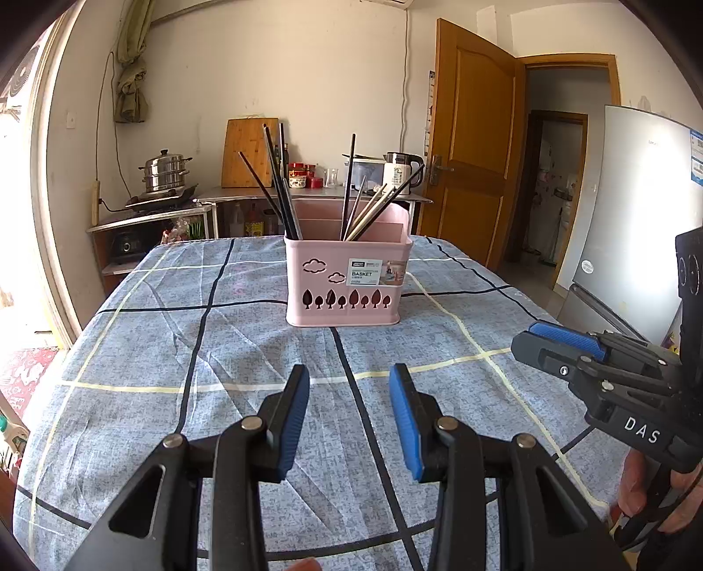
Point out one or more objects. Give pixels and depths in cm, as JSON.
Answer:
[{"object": "blue checked tablecloth", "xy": [175, 352], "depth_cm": 25.6}]

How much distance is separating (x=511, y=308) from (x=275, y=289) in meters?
0.386

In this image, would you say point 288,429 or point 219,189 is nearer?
point 288,429

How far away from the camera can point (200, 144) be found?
1.245m

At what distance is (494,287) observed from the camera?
0.467 m

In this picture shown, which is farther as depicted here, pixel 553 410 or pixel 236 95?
pixel 236 95

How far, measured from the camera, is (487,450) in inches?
2.56

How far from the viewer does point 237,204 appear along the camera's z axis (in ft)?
4.491

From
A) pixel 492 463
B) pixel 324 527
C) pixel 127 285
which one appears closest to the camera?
pixel 492 463

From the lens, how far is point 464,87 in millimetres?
1106

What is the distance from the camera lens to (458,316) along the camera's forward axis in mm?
360

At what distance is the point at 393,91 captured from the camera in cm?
135.8

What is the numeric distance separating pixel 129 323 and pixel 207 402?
20.2 cm

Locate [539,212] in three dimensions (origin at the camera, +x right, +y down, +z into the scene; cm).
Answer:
(256.4, -120.1, 280.4)

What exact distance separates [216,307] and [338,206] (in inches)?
8.56

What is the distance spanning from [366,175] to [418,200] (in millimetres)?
336

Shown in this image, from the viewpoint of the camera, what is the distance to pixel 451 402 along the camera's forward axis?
236mm

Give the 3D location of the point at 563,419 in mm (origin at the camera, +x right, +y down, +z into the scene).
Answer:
(233, 127, 201)
